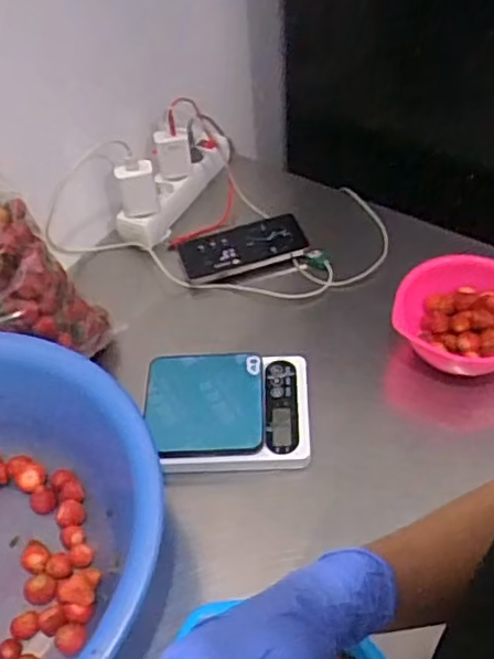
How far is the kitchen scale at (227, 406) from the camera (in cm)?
74.2
